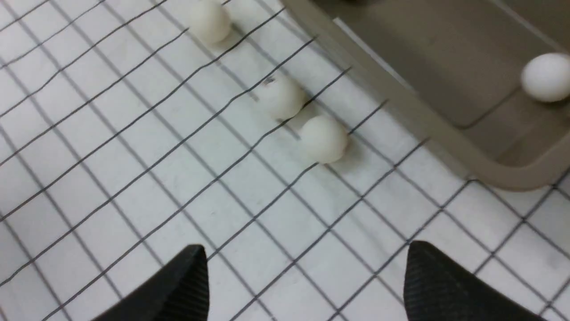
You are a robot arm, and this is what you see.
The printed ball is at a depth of 33cm.
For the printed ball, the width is 4cm.
